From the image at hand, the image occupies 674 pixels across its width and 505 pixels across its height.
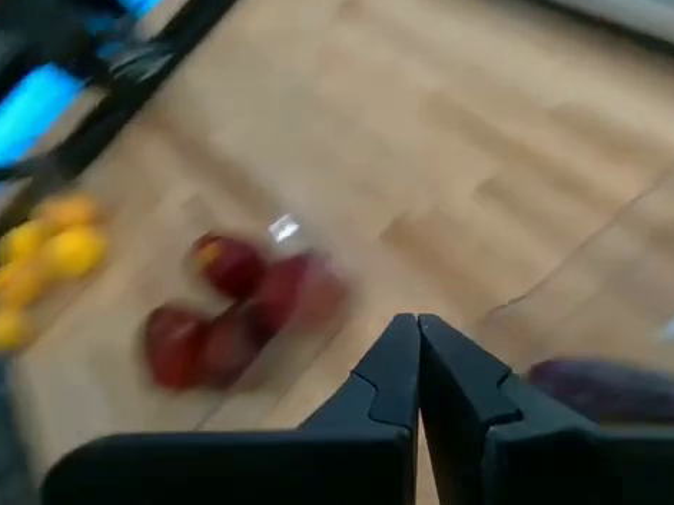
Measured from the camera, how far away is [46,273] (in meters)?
0.64

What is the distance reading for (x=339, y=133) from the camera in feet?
1.71

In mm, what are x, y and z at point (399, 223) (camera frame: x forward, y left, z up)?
(443, -61, 27)

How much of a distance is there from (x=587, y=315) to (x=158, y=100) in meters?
0.65

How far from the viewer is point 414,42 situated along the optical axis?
20.31 inches

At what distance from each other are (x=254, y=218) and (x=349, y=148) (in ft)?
0.44

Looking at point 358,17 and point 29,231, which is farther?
point 29,231

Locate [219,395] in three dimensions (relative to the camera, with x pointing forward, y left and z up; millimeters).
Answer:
(474, 116, -143)

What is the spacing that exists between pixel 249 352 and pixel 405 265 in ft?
0.52

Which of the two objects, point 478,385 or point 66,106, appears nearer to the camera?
point 478,385

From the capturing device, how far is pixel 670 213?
33.2 centimetres

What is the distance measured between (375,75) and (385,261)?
0.23 metres

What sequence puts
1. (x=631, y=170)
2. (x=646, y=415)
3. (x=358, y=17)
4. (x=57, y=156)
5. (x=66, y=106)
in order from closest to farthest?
(x=646, y=415) < (x=631, y=170) < (x=358, y=17) < (x=57, y=156) < (x=66, y=106)

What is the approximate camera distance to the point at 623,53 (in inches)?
15.46

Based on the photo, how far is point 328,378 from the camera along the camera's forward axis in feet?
1.39

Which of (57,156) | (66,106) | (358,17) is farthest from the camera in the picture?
(66,106)

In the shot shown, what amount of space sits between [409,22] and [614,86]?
0.24m

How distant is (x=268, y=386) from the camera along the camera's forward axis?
1.475 feet

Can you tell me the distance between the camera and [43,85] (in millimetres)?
886

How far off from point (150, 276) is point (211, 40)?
365 mm

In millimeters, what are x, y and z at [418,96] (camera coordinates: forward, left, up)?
(486, -87, 165)

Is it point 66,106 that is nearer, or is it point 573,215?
point 573,215

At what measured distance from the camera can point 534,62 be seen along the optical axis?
0.43 m
